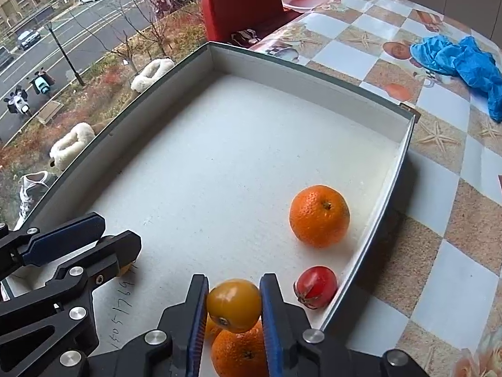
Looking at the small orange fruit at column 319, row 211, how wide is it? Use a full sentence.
In reality, the small orange fruit at column 319, row 211 is 1.4 in wide.
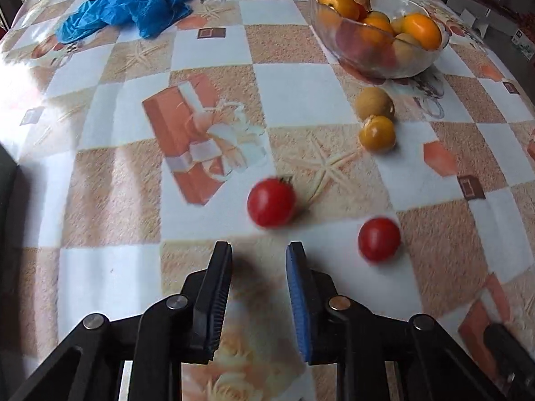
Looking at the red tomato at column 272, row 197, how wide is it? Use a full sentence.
In reality, the red tomato at column 272, row 197 is 0.9 in wide.
